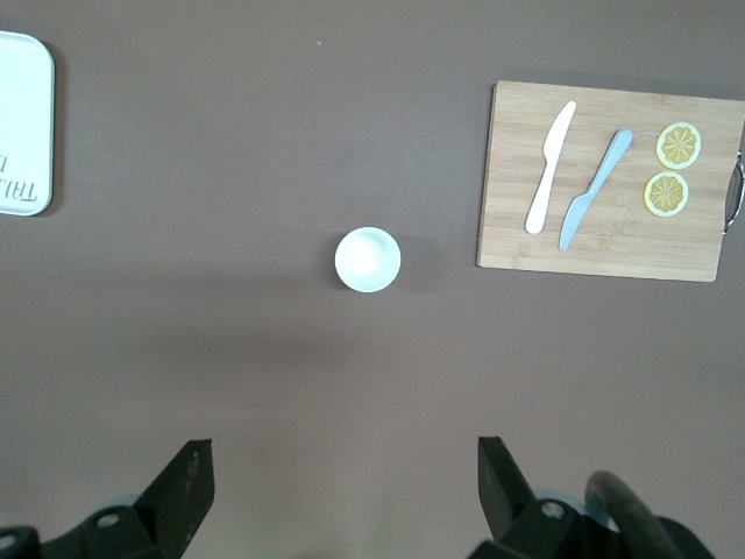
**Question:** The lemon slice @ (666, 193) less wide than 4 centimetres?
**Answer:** no

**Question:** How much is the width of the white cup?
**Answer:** 7.6 centimetres

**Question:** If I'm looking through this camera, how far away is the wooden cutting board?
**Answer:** 60.4 centimetres

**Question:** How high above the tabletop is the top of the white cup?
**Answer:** 7.5 centimetres

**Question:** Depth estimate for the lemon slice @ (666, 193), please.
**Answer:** 59.7 centimetres

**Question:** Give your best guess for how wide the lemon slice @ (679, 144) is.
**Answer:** 6.0 centimetres

